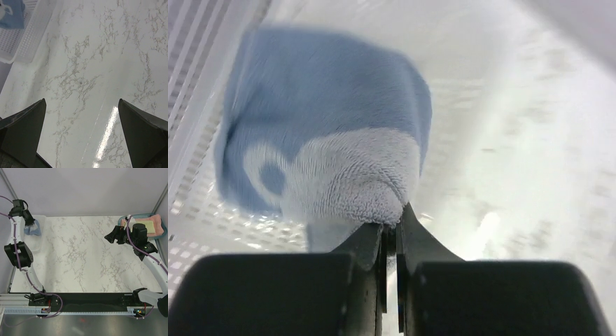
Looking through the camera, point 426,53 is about 33.8 cm away.
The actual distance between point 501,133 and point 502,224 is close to 13.6 cm.
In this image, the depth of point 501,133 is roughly 38.1 cm.
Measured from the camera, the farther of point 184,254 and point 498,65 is point 498,65.
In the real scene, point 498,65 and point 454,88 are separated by 7.1 cm, point to point.
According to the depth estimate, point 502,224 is 40.7 cm from the camera.
